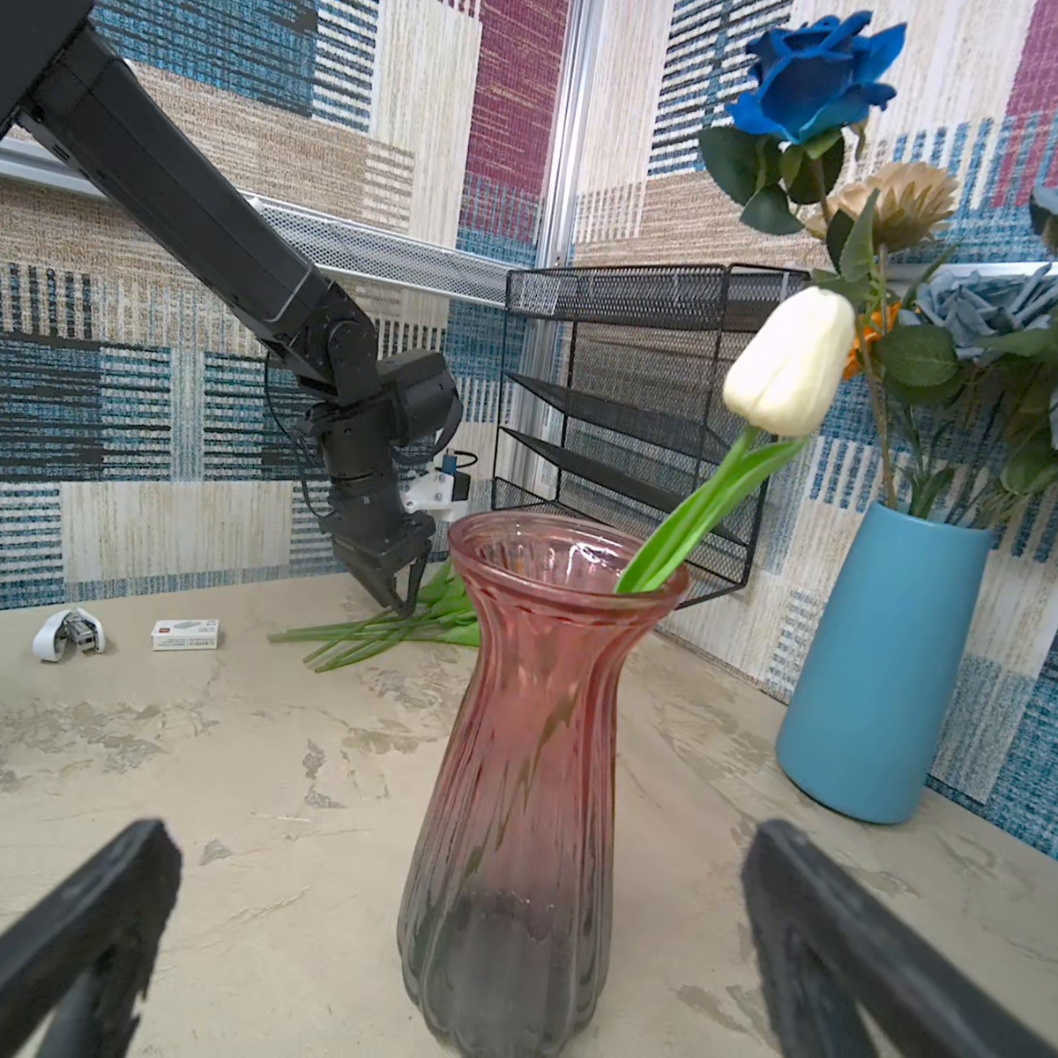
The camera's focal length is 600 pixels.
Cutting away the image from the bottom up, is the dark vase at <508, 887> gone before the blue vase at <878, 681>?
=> yes
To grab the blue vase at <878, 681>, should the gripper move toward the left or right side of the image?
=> right
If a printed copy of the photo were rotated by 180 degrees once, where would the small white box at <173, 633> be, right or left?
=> right
